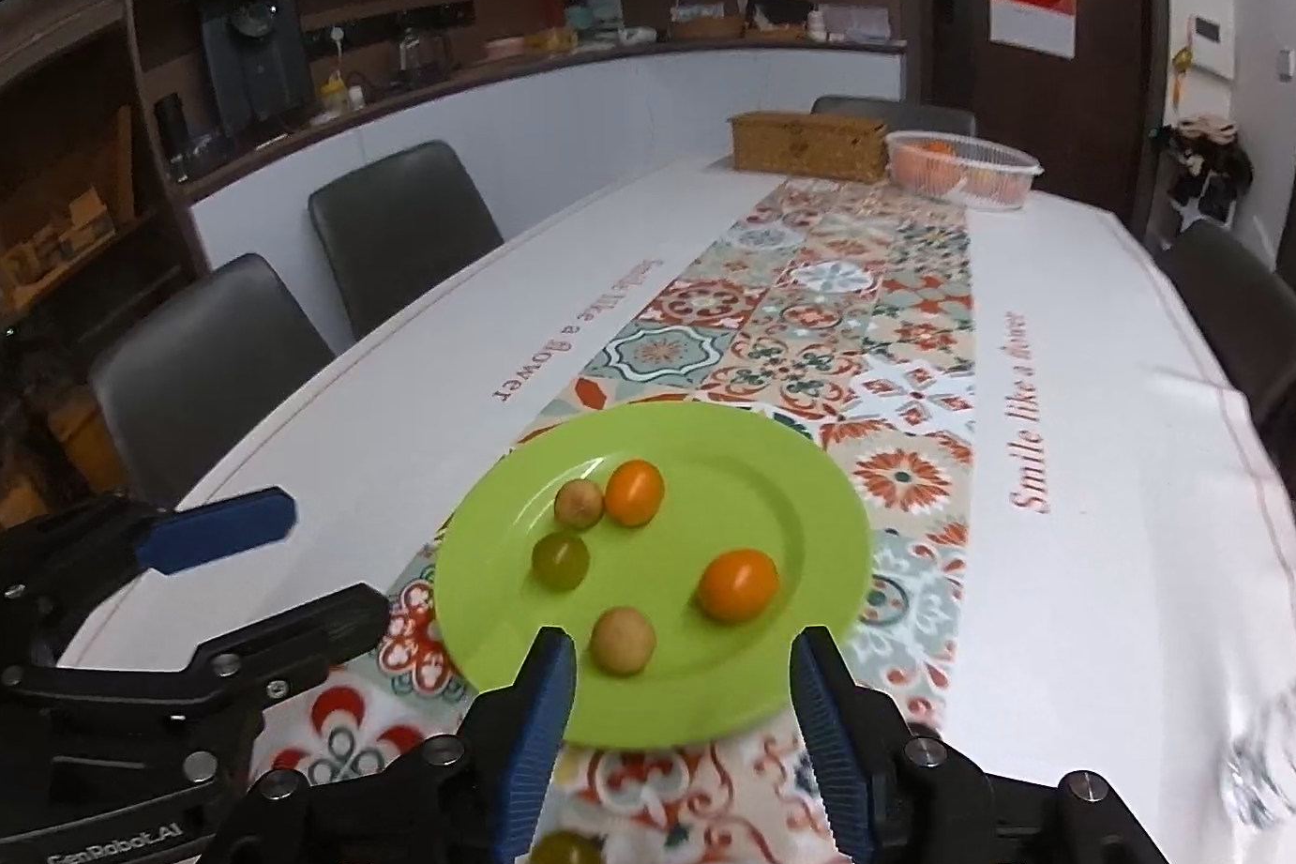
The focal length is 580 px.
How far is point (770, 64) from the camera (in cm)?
145.4
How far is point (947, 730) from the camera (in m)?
0.210
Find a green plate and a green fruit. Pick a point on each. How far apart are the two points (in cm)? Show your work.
Green plate: pixel (745, 479), depth ≈ 31.8 cm
Green fruit: pixel (562, 560), depth ≈ 26.9 cm
Difference across the image ≈ 9.9 cm
Depth difference = 31.8 - 26.9 = 4.9 cm
Distance = √(difference across the image² + depth difference²) = √(9.9² + 4.9²) = 11.0 cm
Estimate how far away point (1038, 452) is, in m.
0.328
